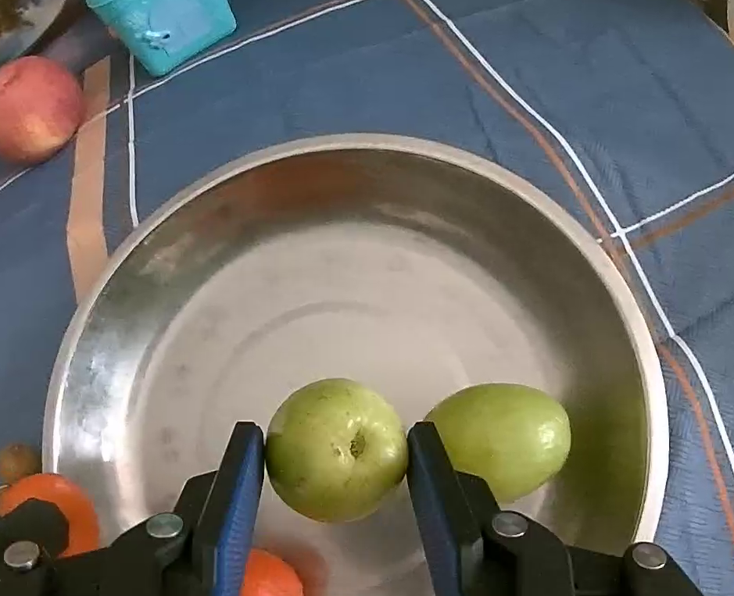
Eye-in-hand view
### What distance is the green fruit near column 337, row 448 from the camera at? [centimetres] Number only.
10.7

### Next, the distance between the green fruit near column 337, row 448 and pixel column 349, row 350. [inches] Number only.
3.4

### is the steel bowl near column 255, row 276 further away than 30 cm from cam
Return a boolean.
false

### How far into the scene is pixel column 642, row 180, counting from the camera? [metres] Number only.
0.194

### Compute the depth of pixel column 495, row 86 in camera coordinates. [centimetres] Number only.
22.8

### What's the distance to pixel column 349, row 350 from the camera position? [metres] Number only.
0.191

